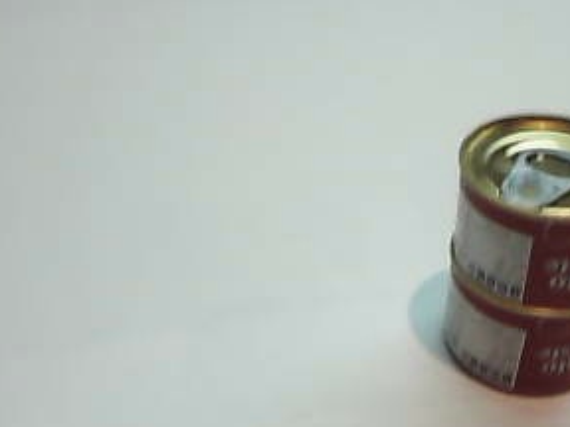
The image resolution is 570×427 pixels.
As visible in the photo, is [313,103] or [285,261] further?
[313,103]

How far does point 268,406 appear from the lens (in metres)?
0.278

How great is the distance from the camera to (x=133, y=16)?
0.502 metres

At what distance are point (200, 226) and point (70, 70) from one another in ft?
0.480

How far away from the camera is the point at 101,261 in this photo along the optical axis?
335 mm

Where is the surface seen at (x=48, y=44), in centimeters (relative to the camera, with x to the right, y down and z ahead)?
(-12.0, -8.7, 47.6)

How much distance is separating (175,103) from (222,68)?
0.041 metres

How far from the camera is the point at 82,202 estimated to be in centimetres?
36.4

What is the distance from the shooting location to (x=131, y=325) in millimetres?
308

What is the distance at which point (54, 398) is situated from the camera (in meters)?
0.284

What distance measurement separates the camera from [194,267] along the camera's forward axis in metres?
0.331

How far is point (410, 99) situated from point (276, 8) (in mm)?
122

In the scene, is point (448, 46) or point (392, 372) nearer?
point (392, 372)

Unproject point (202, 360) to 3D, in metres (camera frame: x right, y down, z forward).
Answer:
(-0.026, 0.047, 0.294)

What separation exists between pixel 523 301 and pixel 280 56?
0.818ft

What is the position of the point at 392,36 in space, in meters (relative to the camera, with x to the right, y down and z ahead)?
(0.058, -0.096, 0.482)

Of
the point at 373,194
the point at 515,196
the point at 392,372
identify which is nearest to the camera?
the point at 515,196

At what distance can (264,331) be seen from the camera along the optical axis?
30.4 cm

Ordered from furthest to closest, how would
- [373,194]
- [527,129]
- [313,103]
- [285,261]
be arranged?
[313,103]
[373,194]
[285,261]
[527,129]

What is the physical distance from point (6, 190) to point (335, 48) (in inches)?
7.27

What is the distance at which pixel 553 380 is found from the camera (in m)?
0.270

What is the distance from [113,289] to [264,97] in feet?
0.470
